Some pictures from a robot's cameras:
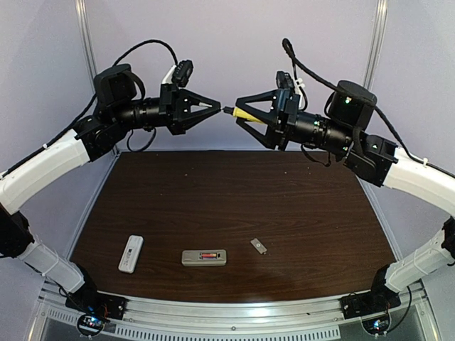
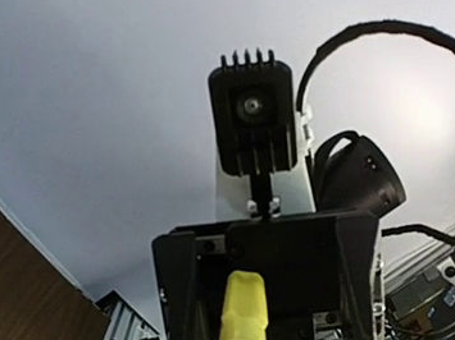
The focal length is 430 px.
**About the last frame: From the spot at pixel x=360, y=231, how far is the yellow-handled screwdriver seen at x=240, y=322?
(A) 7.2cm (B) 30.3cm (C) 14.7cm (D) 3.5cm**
A

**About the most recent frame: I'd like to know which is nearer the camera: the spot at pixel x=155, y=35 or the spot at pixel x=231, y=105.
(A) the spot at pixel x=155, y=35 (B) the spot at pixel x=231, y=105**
B

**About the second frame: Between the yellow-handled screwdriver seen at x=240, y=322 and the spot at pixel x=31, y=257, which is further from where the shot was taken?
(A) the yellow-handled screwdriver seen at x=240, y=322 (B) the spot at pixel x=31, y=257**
B

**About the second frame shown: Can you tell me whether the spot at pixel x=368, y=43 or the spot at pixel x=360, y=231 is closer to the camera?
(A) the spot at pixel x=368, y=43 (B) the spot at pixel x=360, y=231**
B

